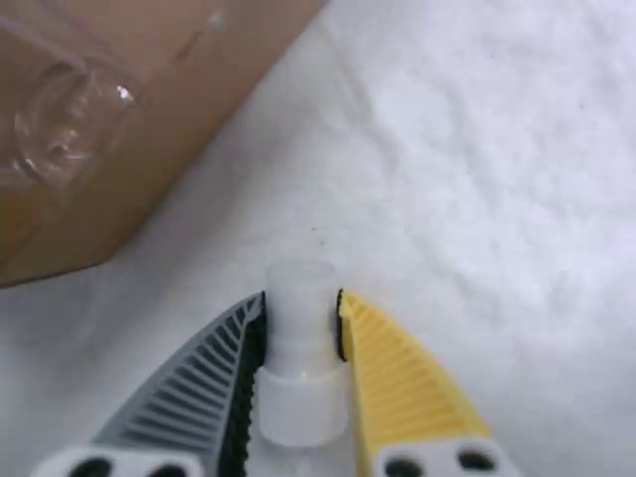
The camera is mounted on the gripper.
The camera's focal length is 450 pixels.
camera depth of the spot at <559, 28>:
5.9 inches
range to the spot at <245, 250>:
5.7 inches
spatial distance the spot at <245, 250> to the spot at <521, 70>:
4.3 inches
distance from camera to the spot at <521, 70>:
5.9 inches
